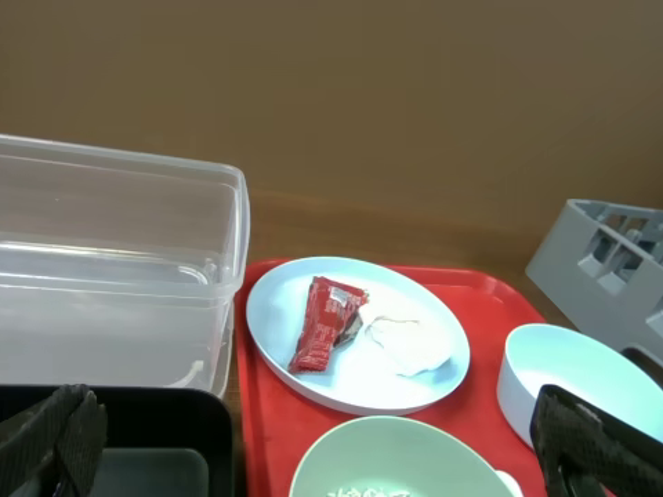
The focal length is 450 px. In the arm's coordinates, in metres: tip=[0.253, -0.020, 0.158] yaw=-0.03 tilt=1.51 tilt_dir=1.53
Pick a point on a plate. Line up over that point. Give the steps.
Plate: pixel (359, 387)
Spot straight below the gripper: below the picture
Error right in the picture ~ 0.064 m
Error up in the picture ~ 0.170 m
Picture right, in the arm's axes = (cos(yaw), sin(yaw)) = (cos(-0.03), sin(-0.03)) = (1.000, -0.030)
Picture up, in the arm's axes = (-sin(yaw), cos(yaw)) = (0.030, 1.000)
Move = error right * picture right + error up * picture up = 0.064 * (1.000, -0.030) + 0.170 * (0.030, 1.000) = (0.069, 0.168) m
Target = tip + move = (0.253, -0.020) + (0.069, 0.168) = (0.322, 0.148) m
Distance to move = sqrt(0.069**2 + 0.168**2) = 0.182 m
Lined up before moving (within 0.02 m)? 0.182 >= 0.02, so no
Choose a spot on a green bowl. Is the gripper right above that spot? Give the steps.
Green bowl: pixel (387, 453)
Spot straight below the gripper: below the picture
Error right in the picture ~ 0.072 m
Error up in the picture ~ 0.105 m
Picture right, in the arm's axes = (cos(yaw), sin(yaw)) = (cos(-0.03), sin(-0.03)) = (1.000, -0.030)
Picture up, in the arm's axes = (-sin(yaw), cos(yaw)) = (0.030, 1.000)
Move = error right * picture right + error up * picture up = 0.072 * (1.000, -0.030) + 0.105 * (0.030, 1.000) = (0.075, 0.103) m
Target = tip + move = (0.253, -0.020) + (0.075, 0.103) = (0.328, 0.083) m
Distance to move = sqrt(0.075**2 + 0.103**2) = 0.127 m
Lined up (within 0.02 m)? 0.127 >= 0.02, so no
